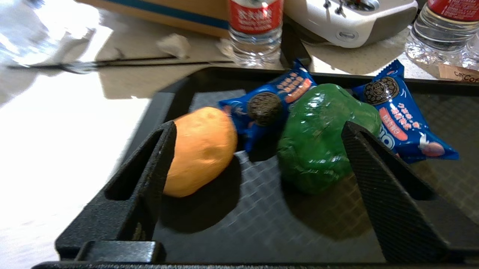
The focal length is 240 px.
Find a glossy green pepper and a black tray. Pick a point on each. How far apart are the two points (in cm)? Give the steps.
Glossy green pepper: at (315, 166), depth ~ 18.3 cm
Black tray: at (247, 220), depth ~ 21.1 cm
Gap across the image ~ 7.2 cm
Depth gap = 21.1 - 18.3 = 2.8 cm
Straight-line distance = sqrt(gap across the image**2 + depth gap**2) = sqrt(7.2**2 + 2.8**2) = 7.7 cm
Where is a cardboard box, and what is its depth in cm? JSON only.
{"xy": [198, 16], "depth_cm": 35.7}
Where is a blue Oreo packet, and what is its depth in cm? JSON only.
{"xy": [406, 135], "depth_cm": 21.0}
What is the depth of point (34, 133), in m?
0.310
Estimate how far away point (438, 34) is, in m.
0.291
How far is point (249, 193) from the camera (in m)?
0.225
